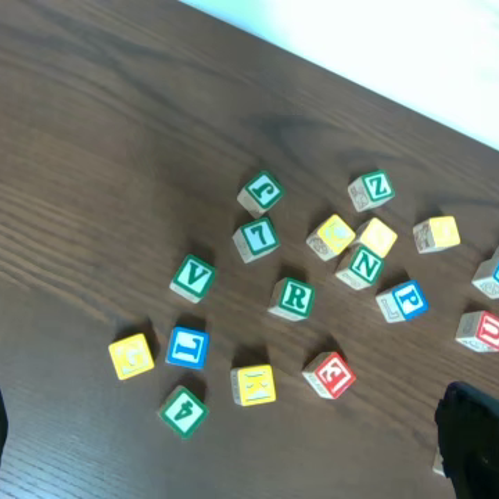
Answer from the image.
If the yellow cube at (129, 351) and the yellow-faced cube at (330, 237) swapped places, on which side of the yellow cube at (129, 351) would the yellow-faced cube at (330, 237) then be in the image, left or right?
Left.
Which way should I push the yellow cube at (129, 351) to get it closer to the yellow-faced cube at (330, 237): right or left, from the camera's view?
Right.
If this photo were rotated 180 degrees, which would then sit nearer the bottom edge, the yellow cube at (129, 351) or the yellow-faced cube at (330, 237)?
The yellow-faced cube.
